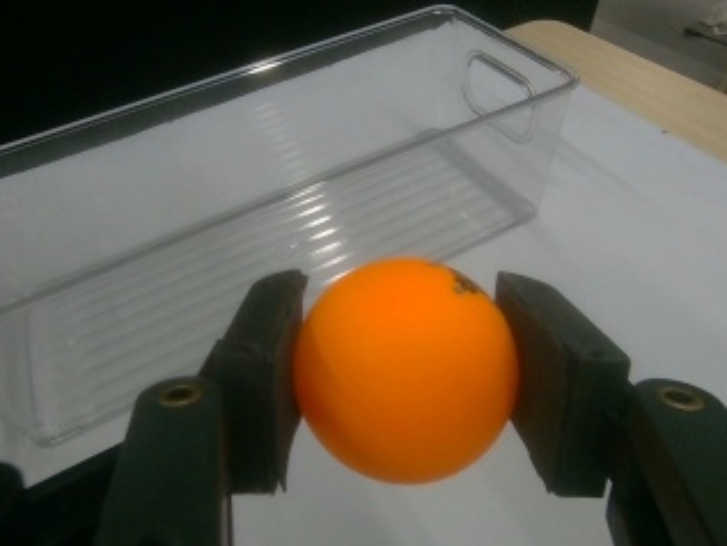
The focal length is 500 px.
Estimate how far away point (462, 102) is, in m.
0.286
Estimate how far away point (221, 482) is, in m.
0.053
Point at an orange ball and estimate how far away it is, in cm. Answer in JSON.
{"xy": [404, 361], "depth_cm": 7.6}
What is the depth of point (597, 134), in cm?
29.7
